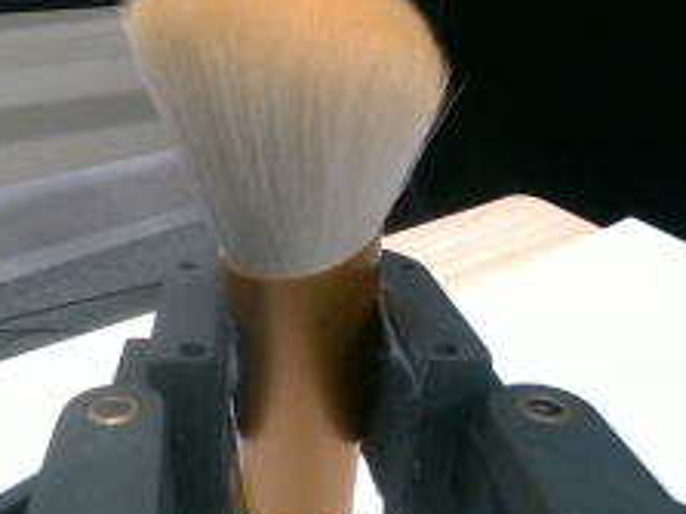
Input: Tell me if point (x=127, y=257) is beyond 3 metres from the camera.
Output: no
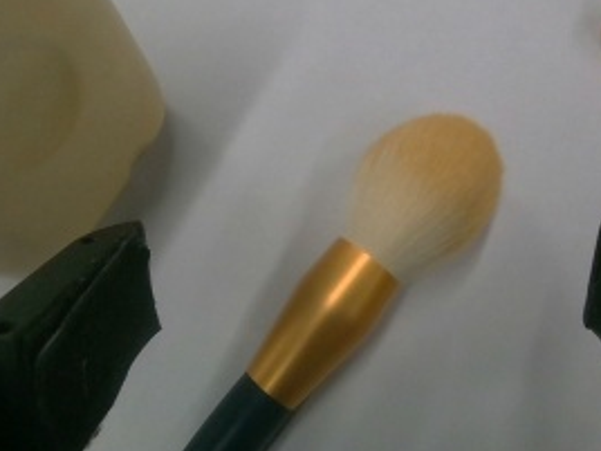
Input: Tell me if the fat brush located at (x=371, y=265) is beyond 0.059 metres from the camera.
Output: yes
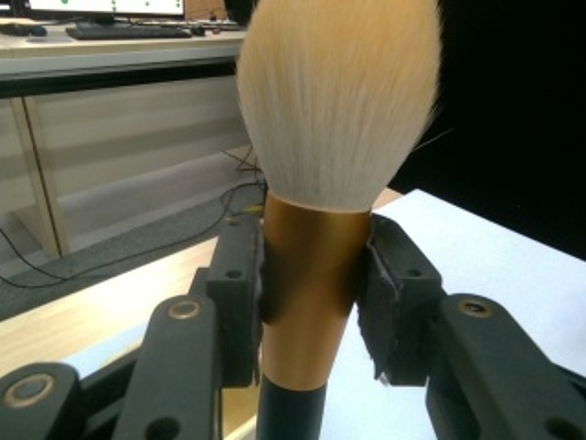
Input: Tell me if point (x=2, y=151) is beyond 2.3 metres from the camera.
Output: no
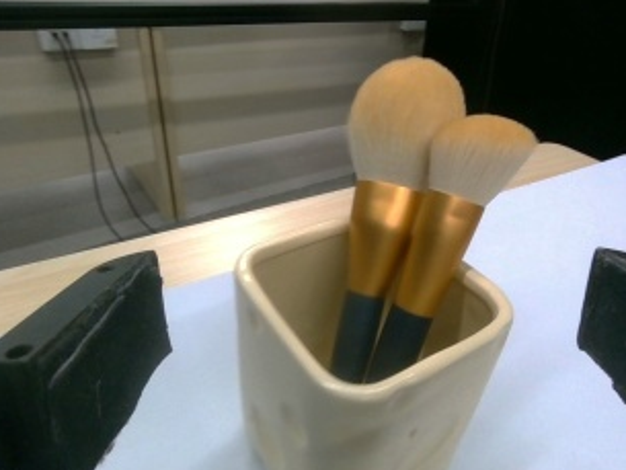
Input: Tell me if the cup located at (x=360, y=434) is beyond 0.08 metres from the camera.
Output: yes
